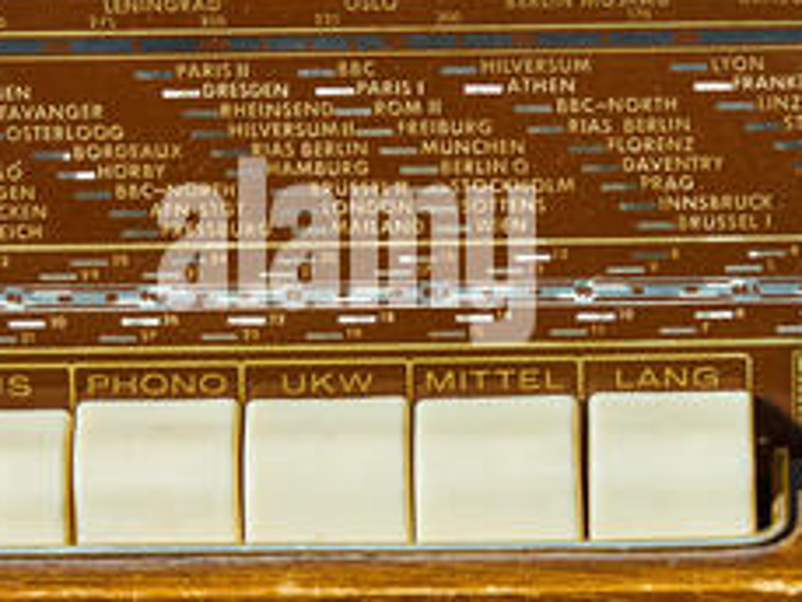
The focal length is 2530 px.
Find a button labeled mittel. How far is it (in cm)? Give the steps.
Pixel: (499, 470)
Edge pixels: (415, 470), (579, 470)
Span in the image = 579 - 415 = 164 px
Actual span: about 2.3 cm
Distance from the camera = focal length * actual span / span in the image = 2530 * 2.3 / 164 = 35.5 cm
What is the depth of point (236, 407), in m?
0.360
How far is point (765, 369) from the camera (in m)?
0.366
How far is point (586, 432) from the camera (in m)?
0.359
